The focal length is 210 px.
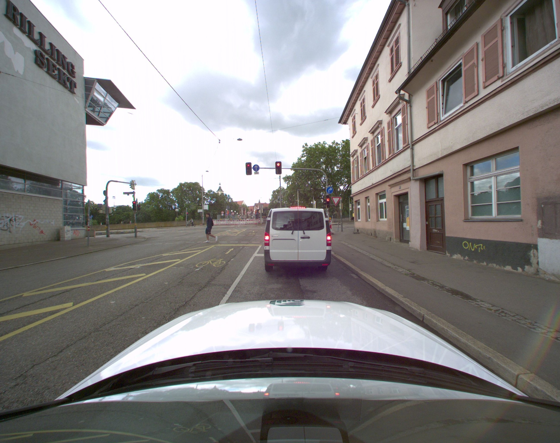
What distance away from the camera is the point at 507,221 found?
551 centimetres

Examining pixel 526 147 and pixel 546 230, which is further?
pixel 526 147

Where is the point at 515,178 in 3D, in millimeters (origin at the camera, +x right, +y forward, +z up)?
(5951, 5386, 1063)

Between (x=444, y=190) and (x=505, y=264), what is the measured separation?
2993 millimetres

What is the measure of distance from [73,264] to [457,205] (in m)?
13.9

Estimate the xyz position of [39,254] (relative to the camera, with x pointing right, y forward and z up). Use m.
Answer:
(-12.73, 10.92, -1.73)

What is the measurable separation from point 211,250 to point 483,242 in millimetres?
10383

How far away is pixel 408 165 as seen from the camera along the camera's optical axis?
9.73 m

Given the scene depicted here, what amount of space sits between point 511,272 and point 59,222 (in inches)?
1028

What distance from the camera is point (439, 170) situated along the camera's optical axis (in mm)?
7725

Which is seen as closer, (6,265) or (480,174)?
(480,174)

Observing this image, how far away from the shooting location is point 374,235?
14.3 meters

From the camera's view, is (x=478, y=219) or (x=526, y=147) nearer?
(x=526, y=147)

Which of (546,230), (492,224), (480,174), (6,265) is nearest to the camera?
(546,230)

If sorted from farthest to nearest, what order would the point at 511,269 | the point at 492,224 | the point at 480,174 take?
the point at 480,174 > the point at 492,224 > the point at 511,269

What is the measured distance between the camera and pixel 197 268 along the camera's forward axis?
6.55 metres

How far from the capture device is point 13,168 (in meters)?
12.2

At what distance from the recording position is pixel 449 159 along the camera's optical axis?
24.2 ft

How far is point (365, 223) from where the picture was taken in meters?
16.3

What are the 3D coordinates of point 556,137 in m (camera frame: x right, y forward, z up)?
(5.82, 4.47, 1.75)

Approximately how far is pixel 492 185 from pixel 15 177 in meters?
24.4

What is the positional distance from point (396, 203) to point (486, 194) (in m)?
5.11

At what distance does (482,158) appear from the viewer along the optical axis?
6.26 metres
